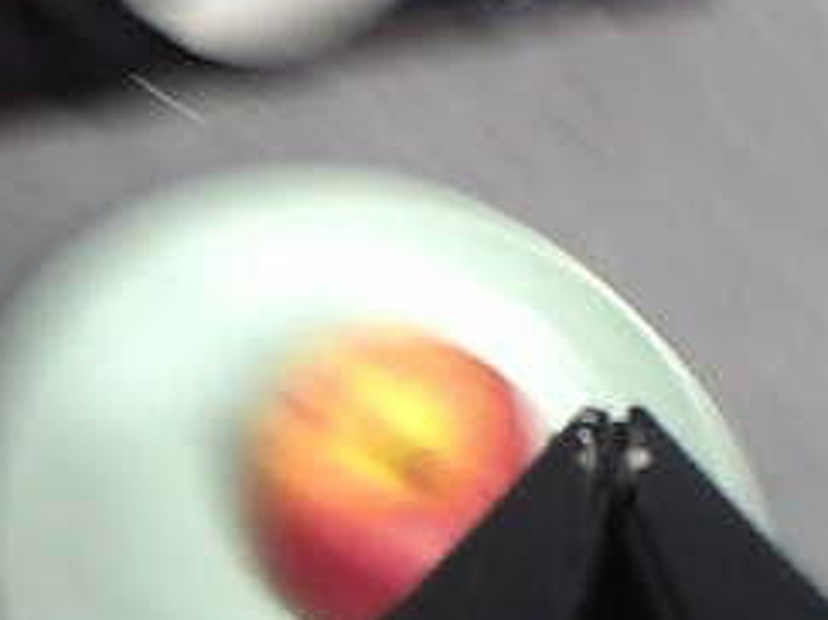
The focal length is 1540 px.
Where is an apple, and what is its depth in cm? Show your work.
Location: (373, 471)
Opposite edges: (267, 567), (468, 354)
Span in pixels = sqrt((468 - 267)^2 + (567 - 354)^2) = 293 px
Real span ≈ 6.8 cm
Depth = focal length * real span / span in pixels = 1540 * 6.8 / 293 = 35.7 cm
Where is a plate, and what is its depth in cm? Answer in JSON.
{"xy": [93, 451], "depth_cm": 39.8}
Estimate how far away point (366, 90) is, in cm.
51.4
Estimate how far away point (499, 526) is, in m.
0.107
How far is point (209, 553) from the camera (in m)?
0.397
